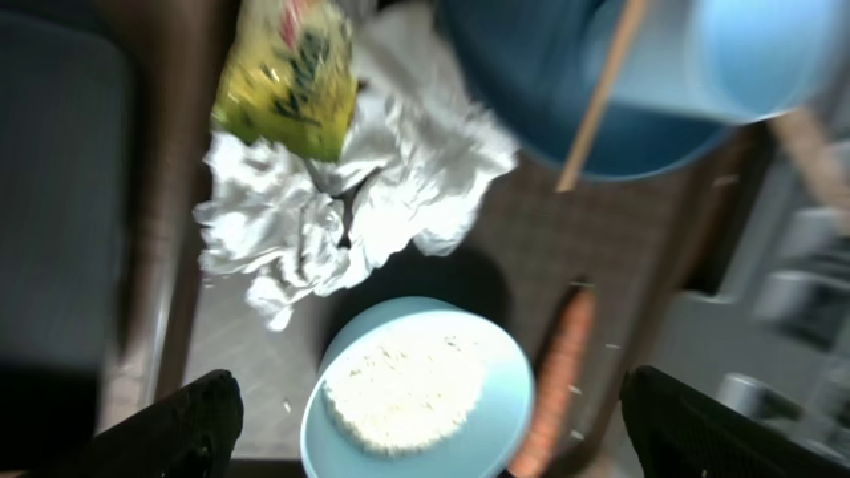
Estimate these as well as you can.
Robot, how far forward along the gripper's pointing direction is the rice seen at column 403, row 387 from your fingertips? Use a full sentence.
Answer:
The approach-axis offset between the TCP and the rice seen at column 403, row 387 is 12.4 centimetres.
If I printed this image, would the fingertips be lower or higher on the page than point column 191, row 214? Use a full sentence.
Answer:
In the image, the fingertips appear lower than point column 191, row 214.
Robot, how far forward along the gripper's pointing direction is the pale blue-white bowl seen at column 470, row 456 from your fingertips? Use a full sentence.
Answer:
The approach-axis offset between the TCP and the pale blue-white bowl seen at column 470, row 456 is 11.6 centimetres.
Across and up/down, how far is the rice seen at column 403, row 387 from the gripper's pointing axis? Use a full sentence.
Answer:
In gripper coordinates, pointing the fingers straight at the rice seen at column 403, row 387 calls for a shift of 1.5 centimetres to the left and 12.2 centimetres down.
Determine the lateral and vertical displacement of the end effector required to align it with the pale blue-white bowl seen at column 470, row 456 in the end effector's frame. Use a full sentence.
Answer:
To center the pale blue-white bowl seen at column 470, row 456 on the tool axis, the gripper moves 2.8 centimetres to the right and 17.5 centimetres down.
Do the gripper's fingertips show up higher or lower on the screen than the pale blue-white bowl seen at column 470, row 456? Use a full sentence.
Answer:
In the photo, the gripper's fingertips appear higher than the pale blue-white bowl seen at column 470, row 456.
